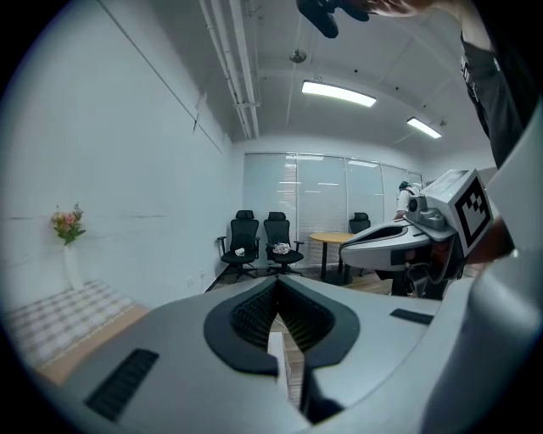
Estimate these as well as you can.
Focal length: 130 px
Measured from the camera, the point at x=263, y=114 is 260 cm away.
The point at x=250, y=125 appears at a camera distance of 221 cm.
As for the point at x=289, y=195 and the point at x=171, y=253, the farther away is the point at x=289, y=195.
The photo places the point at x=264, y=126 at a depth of 261 cm.
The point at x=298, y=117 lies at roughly 262 cm from the camera.
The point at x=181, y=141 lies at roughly 101 cm from the camera.
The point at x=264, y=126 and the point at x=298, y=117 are 87 cm apart.
